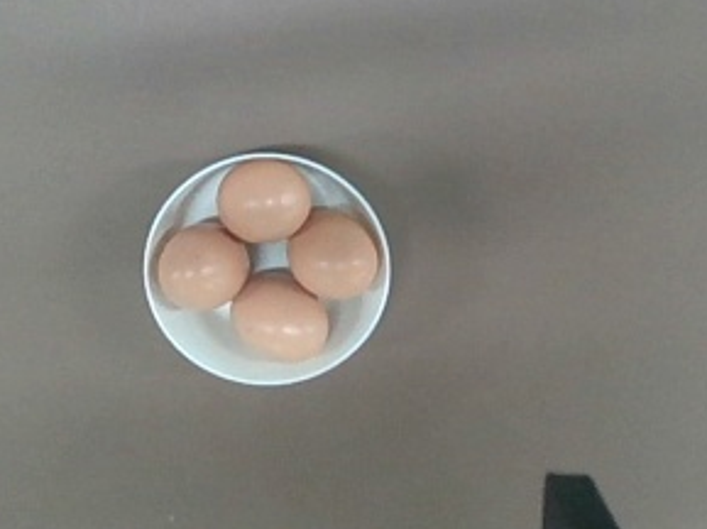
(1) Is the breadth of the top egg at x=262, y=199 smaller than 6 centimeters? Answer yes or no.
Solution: yes
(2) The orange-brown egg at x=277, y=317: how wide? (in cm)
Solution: 4.6 centimeters
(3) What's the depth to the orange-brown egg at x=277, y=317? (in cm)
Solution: 45.6 centimeters
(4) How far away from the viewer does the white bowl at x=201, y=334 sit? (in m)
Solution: 0.475 meters
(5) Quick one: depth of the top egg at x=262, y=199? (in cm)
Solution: 45.3 centimeters
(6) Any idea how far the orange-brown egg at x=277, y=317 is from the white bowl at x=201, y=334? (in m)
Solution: 0.045 meters
